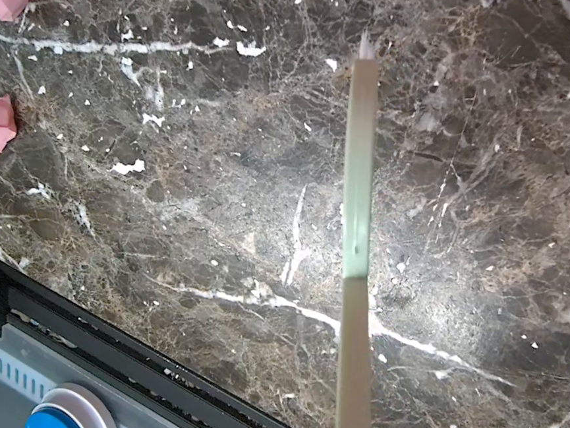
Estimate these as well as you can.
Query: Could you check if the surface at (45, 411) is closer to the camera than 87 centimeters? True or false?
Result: True
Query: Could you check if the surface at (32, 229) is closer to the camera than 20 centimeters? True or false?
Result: False
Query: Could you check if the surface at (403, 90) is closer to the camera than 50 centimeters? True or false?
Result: True
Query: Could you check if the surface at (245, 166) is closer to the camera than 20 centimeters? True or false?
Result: False
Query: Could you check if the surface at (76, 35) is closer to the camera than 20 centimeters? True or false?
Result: False
